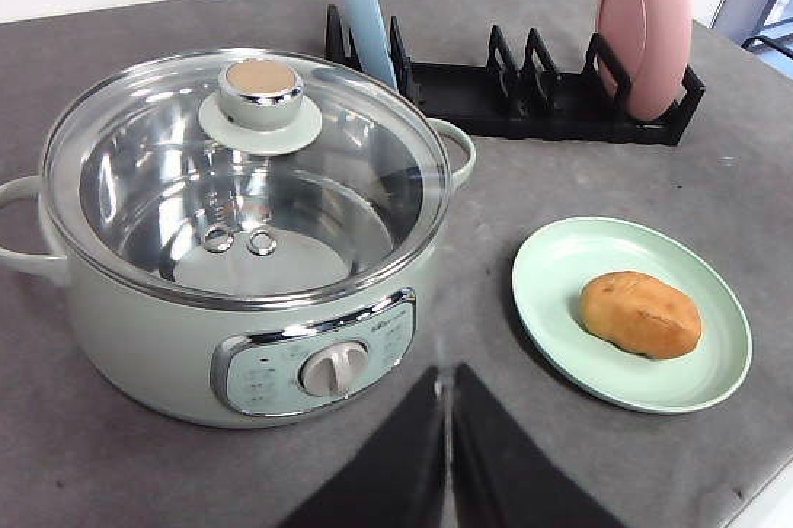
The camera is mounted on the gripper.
Scanning the image right to left, which of the steamer or the orange-brown potato would the arm reach last?
The steamer.
Is the orange-brown potato lost if only the right half of the frame is kept?
No.
